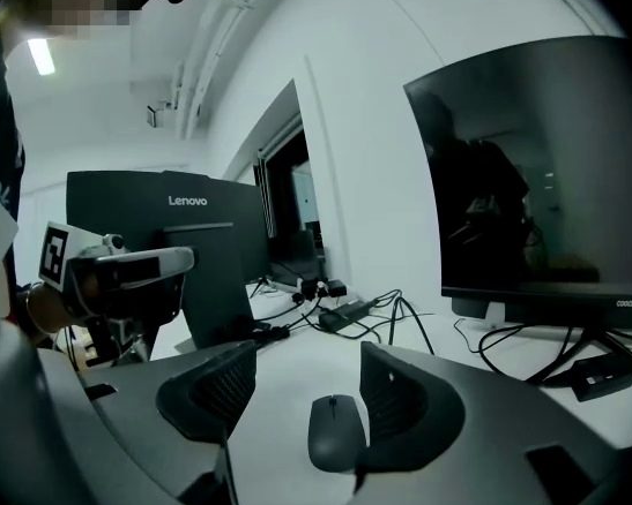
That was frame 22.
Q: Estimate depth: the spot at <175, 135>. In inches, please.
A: roughly 73.4 in
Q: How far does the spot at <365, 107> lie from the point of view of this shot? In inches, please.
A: roughly 18.9 in
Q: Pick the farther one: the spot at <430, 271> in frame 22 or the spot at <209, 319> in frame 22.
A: the spot at <430, 271> in frame 22
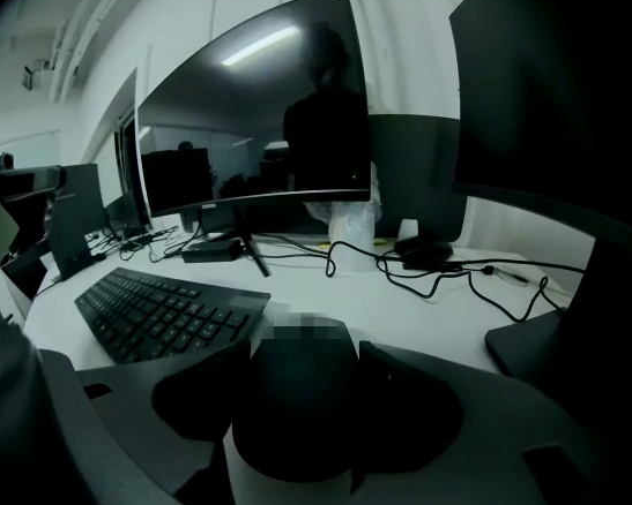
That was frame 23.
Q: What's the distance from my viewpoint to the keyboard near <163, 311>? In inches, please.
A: roughly 5.7 in
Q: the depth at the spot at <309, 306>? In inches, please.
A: roughly 7.7 in
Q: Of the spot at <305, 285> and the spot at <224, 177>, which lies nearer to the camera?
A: the spot at <305, 285>
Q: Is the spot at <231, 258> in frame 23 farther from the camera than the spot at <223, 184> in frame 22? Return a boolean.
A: false
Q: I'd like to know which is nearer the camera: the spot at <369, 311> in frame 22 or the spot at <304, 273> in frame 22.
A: the spot at <369, 311> in frame 22
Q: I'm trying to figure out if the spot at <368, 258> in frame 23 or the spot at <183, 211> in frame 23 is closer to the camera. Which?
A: the spot at <368, 258> in frame 23
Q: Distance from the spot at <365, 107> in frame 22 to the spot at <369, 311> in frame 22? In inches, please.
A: roughly 25.1 in
